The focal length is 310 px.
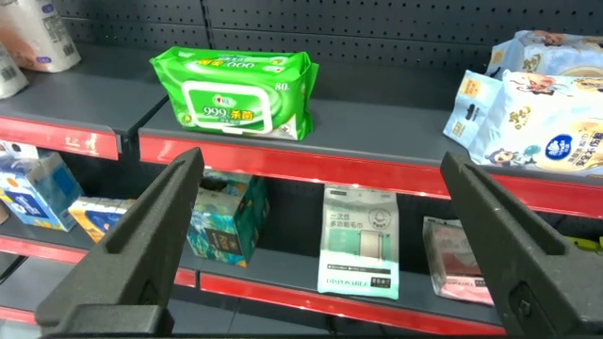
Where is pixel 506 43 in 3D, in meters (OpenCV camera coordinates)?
(0.303, -0.190, 0.449)

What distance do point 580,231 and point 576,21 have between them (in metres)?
0.534

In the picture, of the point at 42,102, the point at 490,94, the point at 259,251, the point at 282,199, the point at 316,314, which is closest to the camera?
the point at 490,94

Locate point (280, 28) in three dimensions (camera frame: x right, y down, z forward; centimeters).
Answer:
(-3.8, -28.8, 61.5)

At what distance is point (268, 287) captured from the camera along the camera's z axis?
0.694m

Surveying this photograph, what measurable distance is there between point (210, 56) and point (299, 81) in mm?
132

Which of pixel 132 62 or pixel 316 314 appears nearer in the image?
pixel 132 62

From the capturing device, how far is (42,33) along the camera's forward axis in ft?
1.872

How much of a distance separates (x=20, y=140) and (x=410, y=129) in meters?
0.622

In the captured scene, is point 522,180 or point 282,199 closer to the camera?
point 522,180

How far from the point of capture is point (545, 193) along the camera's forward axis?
0.371 m

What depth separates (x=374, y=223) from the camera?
2.334 feet

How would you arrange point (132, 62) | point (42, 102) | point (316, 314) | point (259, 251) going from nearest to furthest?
1. point (42, 102)
2. point (132, 62)
3. point (259, 251)
4. point (316, 314)

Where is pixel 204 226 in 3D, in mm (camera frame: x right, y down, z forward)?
(-200, 112, 655)

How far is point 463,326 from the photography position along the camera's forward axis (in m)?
0.636

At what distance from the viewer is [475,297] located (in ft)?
2.137

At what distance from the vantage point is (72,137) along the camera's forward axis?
485mm

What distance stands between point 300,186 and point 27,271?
124.2 cm

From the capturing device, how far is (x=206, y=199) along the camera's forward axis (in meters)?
0.638

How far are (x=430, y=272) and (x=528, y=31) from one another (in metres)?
0.520

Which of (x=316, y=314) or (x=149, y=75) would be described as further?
(x=316, y=314)

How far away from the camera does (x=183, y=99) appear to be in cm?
41.3

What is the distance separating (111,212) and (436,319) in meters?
0.752
